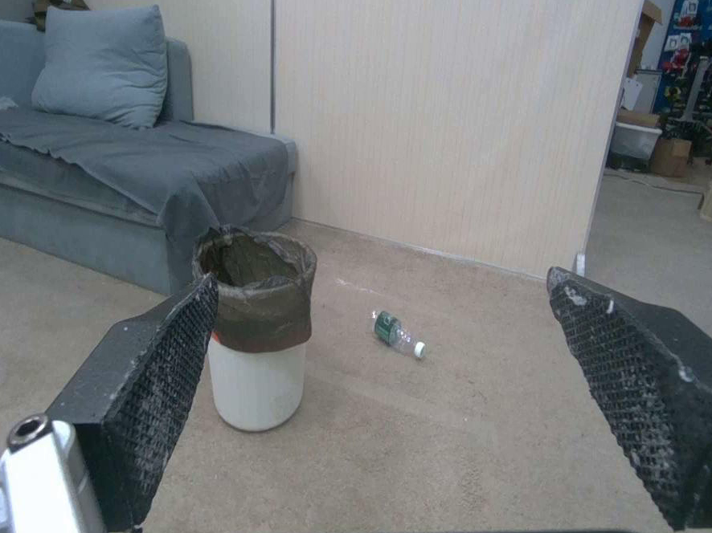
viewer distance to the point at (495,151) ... 151.1 cm
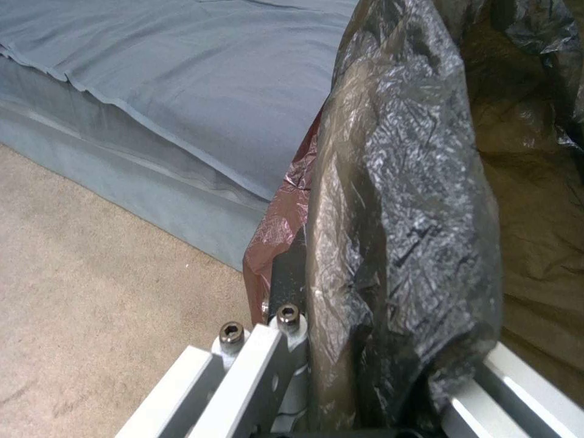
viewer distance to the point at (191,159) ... 45.9 cm
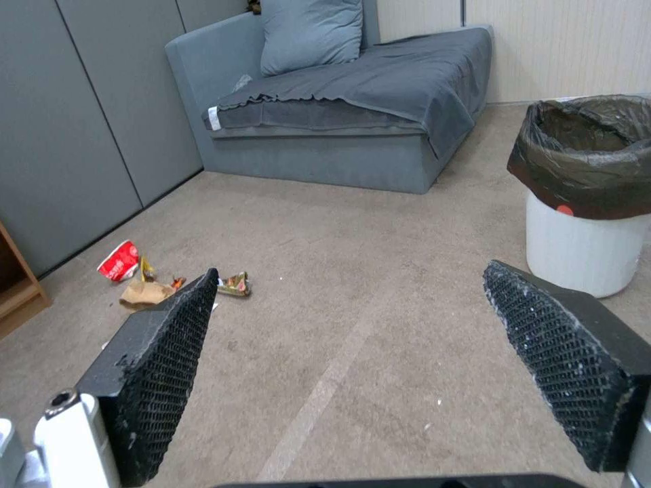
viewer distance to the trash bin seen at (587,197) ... 60.3 cm
